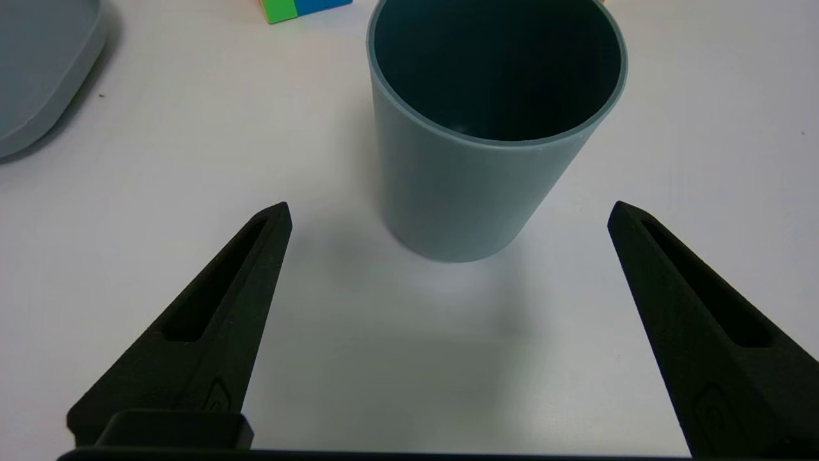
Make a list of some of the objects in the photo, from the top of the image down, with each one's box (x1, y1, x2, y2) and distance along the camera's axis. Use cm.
gray plastic cup: [367, 0, 627, 262]; 18.6 cm
gray plate: [0, 0, 106, 158]; 23.8 cm

